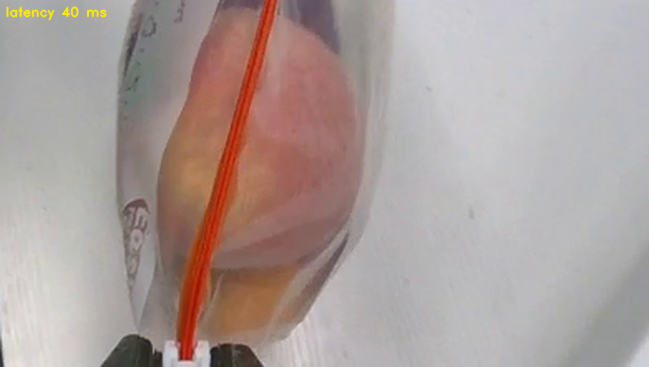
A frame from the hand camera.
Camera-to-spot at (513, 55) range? ~52.9 cm
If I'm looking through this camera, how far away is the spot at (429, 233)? ~46.7 cm
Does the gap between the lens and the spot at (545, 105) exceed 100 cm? No
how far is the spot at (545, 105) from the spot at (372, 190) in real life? ~13.5 cm
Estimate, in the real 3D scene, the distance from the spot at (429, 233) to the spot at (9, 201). ~26.6 cm
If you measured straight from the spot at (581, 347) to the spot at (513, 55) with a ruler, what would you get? ~20.2 cm
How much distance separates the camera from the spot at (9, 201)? ~42.9 cm
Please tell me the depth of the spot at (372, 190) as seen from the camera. ~47.3 cm
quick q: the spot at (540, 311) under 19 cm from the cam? No
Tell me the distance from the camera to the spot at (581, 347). ~45.0 cm
